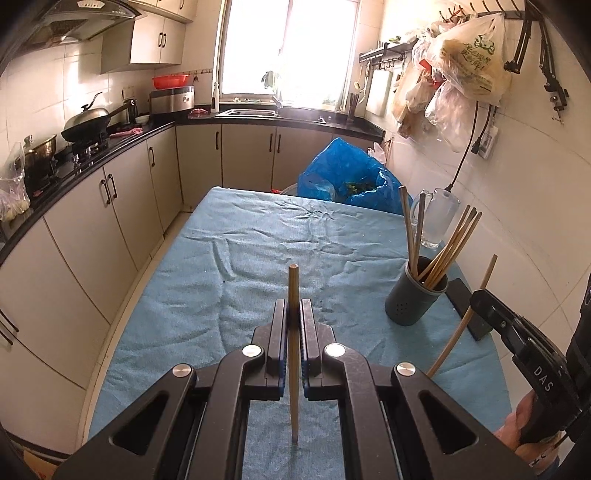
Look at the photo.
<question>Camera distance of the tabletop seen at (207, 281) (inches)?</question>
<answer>14.5 in</answer>
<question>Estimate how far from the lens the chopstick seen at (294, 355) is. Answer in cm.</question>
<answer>12.1 cm</answer>
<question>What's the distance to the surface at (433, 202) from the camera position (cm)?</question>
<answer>49.5 cm</answer>
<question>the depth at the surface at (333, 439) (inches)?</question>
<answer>7.9 in</answer>
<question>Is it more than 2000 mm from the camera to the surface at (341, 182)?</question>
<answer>nope</answer>
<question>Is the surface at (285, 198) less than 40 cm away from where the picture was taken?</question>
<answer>nope</answer>
